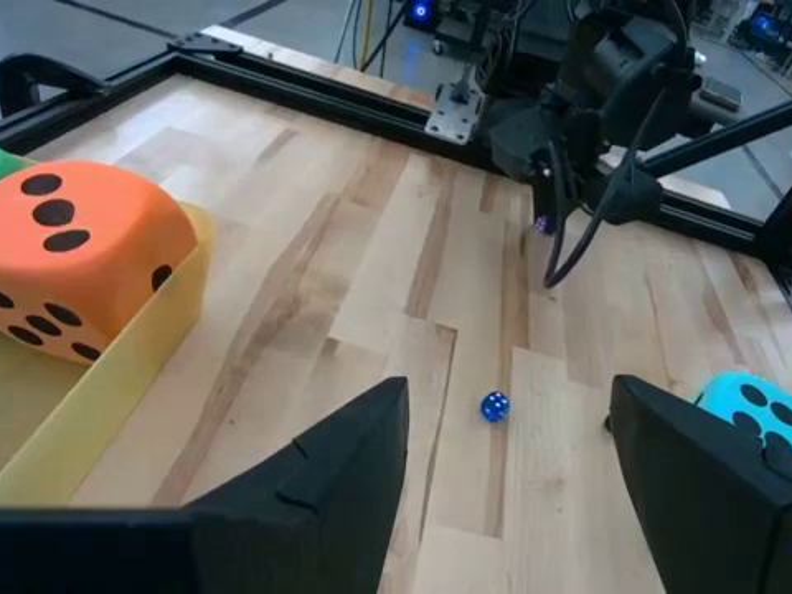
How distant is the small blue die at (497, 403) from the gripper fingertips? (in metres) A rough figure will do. 0.24
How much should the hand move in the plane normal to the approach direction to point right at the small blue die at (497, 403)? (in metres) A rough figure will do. right 0.01 / down 0.12
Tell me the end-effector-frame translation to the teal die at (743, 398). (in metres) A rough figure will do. right 0.15 / down 0.10 / forward 0.18
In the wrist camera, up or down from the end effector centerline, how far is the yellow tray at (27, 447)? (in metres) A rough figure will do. down 0.06
